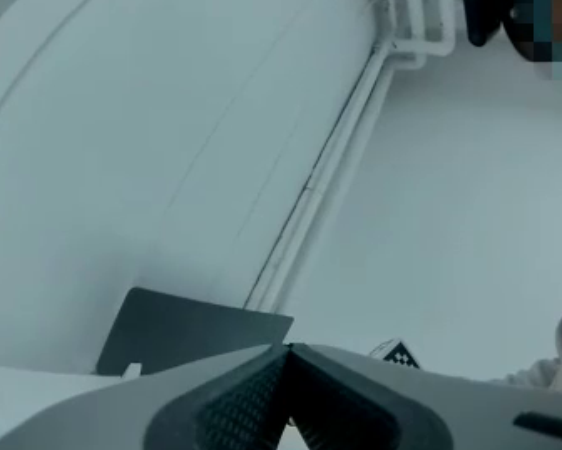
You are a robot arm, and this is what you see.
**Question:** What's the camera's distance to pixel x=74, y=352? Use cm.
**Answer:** 48.8 centimetres.

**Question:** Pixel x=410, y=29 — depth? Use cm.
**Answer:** 115.8 centimetres.

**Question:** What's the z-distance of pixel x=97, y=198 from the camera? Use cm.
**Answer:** 47.9 centimetres.

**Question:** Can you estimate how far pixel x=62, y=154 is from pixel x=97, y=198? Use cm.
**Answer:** 11.9 centimetres.

